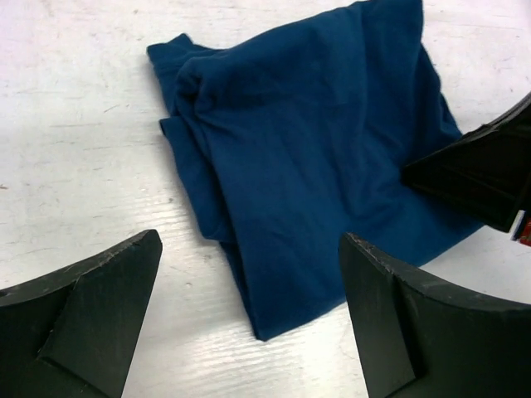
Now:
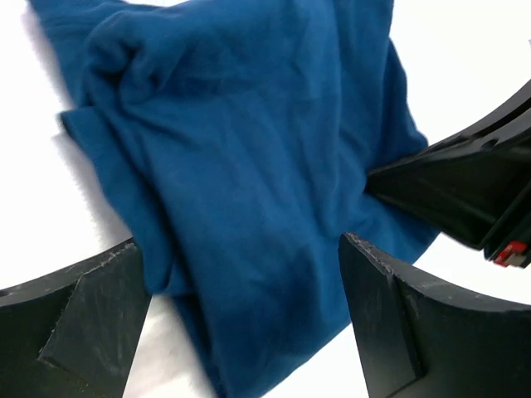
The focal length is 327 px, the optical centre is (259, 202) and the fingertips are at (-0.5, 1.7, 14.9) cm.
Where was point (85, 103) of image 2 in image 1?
[175, 113]
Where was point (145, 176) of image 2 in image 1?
[208, 159]
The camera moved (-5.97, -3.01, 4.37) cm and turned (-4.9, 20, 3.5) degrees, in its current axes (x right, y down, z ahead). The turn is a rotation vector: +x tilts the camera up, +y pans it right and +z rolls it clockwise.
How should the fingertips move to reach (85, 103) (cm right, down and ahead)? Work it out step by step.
Same point in image 1: (175, 113)
Lens distortion: small
Corrected for the turn = (175, 113) rotated by (4.9, -20, -3.5) degrees = (22, 73)
Parallax in x = 22 - 85 = -63 px
Pixels from centre = 22 - 259 = -237 px
Depth = (focal length × move right - pixels from centre × move ahead) / parallax = (327 × (-5.97) - (-237) × 4.37) / (-63) = (-1952.19 - (-1035.69)) / (-63) = -916.5 / (-63) = 14.5 cm
Right of the camera = (x - centre x) × depth / focal length = (85 - 259) × 14.5 / 327 = -7.7 cm
Down from the camera = (y - centre y) × depth / focal length = (103 - 202) × 14.5 / 327 = -4.4 cm
From the fingertips = (right, down, depth) - fingertips = (-7.7, -4.4, 14.5) - (-0.5, 1.7, 14.9) = (-7.2, -6.1, -0.4) cm
If I closed now, would that point be between the fingertips? no
